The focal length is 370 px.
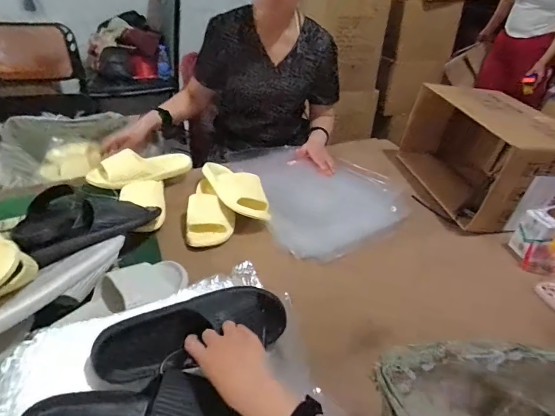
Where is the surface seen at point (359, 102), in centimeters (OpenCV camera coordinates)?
(42.1, -53.9, 185.7)

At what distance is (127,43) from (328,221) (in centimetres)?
160.7

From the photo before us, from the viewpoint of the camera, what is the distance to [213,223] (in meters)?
0.814

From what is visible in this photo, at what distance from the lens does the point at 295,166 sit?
105.2 cm

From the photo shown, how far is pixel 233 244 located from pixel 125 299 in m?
0.243

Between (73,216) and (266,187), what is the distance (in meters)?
0.496

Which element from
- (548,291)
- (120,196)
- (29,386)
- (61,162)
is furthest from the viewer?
(61,162)

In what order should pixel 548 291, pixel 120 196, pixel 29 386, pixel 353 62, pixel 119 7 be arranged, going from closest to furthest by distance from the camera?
pixel 29 386 → pixel 548 291 → pixel 120 196 → pixel 353 62 → pixel 119 7

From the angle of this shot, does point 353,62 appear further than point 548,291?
Yes

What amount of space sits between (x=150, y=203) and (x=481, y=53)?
183.1cm

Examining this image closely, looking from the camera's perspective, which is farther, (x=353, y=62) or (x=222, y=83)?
(x=353, y=62)

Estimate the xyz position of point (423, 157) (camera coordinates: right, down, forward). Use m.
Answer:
(0.414, -0.143, 1.014)

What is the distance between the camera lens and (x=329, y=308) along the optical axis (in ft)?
2.121

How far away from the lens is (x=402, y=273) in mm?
773

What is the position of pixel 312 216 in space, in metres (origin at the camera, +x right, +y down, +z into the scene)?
(0.098, 0.024, 1.021)

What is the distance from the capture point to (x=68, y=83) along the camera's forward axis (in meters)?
1.923

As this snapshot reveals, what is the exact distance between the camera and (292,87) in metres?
1.125

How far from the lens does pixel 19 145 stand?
114.9 centimetres

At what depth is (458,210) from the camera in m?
0.856

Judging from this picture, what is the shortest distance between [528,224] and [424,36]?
138.8 centimetres

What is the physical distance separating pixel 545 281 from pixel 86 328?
801 mm

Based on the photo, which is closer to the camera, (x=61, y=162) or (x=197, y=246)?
(x=197, y=246)

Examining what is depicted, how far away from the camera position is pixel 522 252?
746 millimetres
